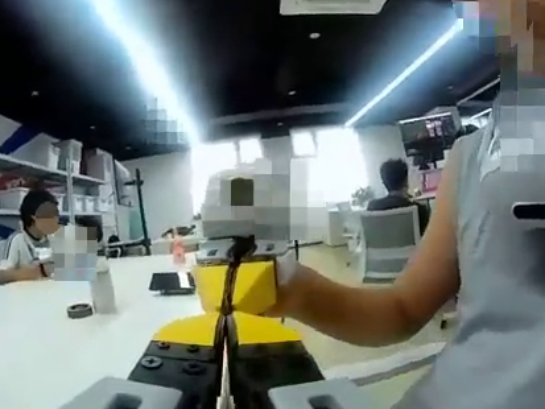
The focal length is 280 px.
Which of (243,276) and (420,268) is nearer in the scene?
(243,276)

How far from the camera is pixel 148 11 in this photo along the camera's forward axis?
1.685 meters

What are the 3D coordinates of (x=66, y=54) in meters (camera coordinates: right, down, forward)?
(-1.911, -1.413, 1.813)

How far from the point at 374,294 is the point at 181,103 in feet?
12.728

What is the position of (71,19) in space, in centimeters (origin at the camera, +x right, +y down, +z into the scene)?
(-155.9, -148.3, 141.7)

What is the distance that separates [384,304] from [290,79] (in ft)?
12.128

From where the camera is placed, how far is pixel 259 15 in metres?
2.075

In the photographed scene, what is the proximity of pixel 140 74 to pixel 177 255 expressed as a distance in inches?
89.89

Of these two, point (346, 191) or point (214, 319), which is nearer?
point (214, 319)

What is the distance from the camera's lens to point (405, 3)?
76.93 inches

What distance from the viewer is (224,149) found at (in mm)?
5036

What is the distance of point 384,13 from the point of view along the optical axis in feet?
7.090

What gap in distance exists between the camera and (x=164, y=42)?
2.184 meters

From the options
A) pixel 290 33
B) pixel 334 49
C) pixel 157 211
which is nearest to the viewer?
pixel 290 33

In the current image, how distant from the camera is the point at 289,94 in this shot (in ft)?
13.240

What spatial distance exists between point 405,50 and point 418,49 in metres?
0.205

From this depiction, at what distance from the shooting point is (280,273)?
0.658 feet

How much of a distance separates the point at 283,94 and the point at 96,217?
11.540 ft

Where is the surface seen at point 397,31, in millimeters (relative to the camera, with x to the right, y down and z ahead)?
(1504, -1904, 2485)

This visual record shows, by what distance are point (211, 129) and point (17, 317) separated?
468.8cm

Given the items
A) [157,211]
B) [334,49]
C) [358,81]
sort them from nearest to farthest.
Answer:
[334,49] < [358,81] < [157,211]

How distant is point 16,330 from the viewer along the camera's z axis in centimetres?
42.3

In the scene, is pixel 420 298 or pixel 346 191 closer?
pixel 420 298
